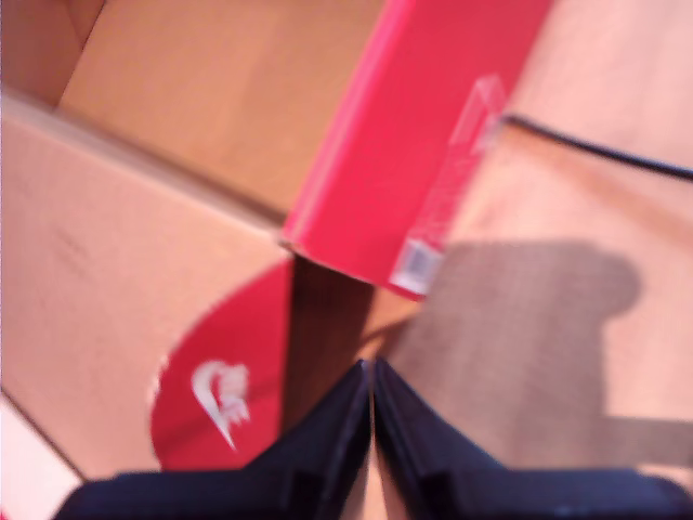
lens-to-point 635,17 distance	22 centimetres
range to point 666,365	19 centimetres
true distance point 507,29 to point 599,245	10 centimetres
point 60,191 depth	17 centimetres
point 599,245 depth (from camera)	21 centimetres
